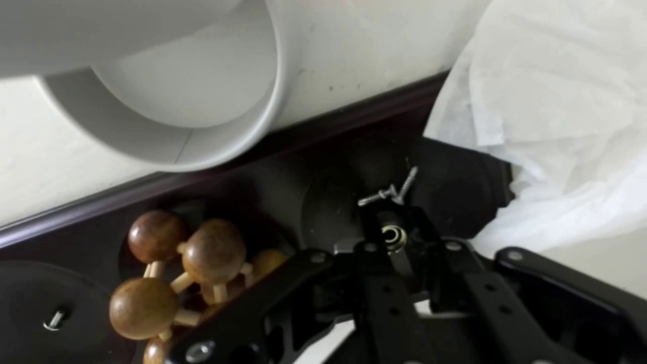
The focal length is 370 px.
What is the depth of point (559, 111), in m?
0.137
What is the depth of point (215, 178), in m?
0.164
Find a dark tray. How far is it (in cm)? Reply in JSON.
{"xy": [276, 197], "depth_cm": 16.9}
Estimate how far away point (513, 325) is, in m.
0.083
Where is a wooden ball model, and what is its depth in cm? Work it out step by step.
Position in the image: (215, 252)
Edges: (192, 276), (238, 230)
Apparent span = sqrt((238 - 192)^2 + (276 - 230)^2) = 65 px
Real span ≈ 2.4 cm
Distance from the camera = focal length * real span / apparent span = 370 * 2.4 / 65 = 13.7 cm
